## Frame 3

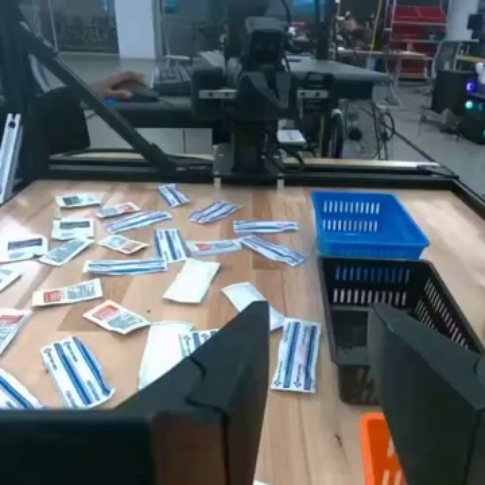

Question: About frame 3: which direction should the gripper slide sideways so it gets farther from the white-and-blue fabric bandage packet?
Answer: right

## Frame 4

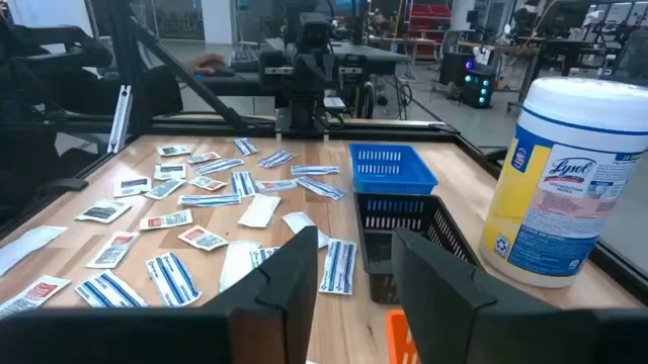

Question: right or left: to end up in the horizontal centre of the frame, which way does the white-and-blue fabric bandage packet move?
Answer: right

